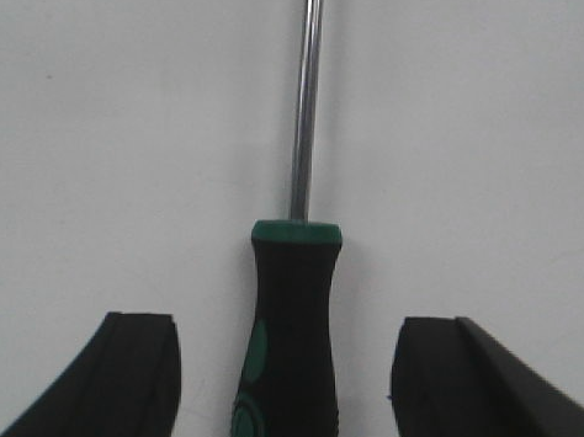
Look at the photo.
Input: Can you estimate how far pixel (410,10) is from pixel (465,160)?
[A] 82 millimeters
[B] 50 millimeters
Output: [B]
Input: What's the distance to pixel (465,160) from the camera position?
[A] 192 millimeters
[B] 288 millimeters
[C] 128 millimeters
[D] 85 millimeters
Output: [A]
Input: Pixel (174,414) and pixel (505,97): how much farther off is the second one?
[A] 80 millimeters
[B] 40 millimeters
[C] 161 millimeters
[D] 20 millimeters
Output: [A]
Input: Pixel (577,75) and pixel (90,415): which one is nearer to the camera?
[A] pixel (90,415)
[B] pixel (577,75)
Output: [A]
Input: How far back from the lens is pixel (410,10)?
[A] 45 millimeters
[B] 93 millimeters
[C] 190 millimeters
[D] 391 millimeters
Output: [C]
